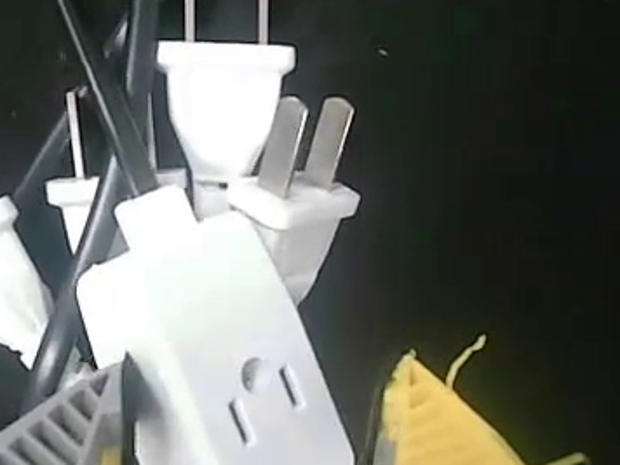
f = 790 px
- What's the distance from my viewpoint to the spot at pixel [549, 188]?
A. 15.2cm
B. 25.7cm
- A.
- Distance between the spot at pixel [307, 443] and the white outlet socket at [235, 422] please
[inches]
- 0.5in
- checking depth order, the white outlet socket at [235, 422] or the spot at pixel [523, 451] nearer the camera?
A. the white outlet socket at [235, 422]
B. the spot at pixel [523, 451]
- A.
